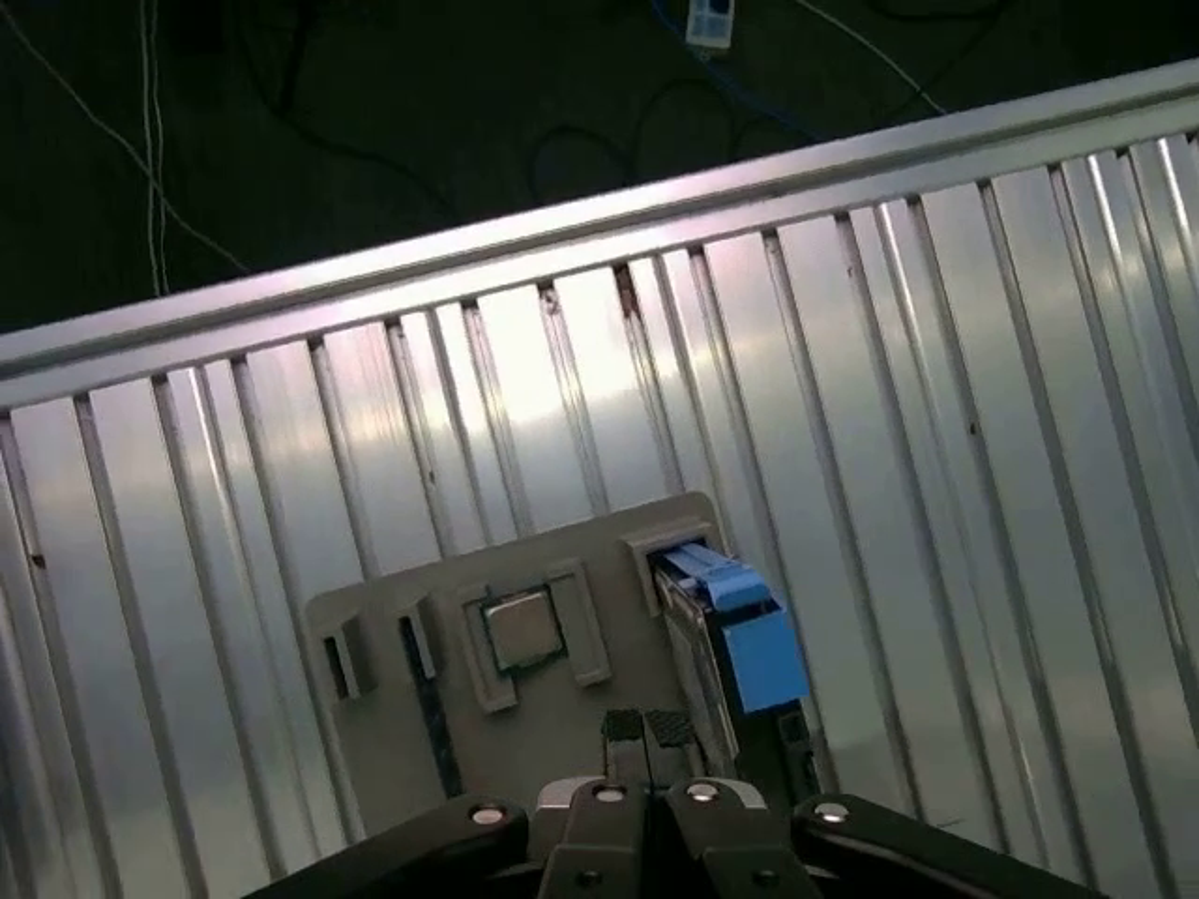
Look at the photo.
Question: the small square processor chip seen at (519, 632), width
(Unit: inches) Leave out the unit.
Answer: 1.3

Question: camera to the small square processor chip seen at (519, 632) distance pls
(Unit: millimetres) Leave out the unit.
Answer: 357

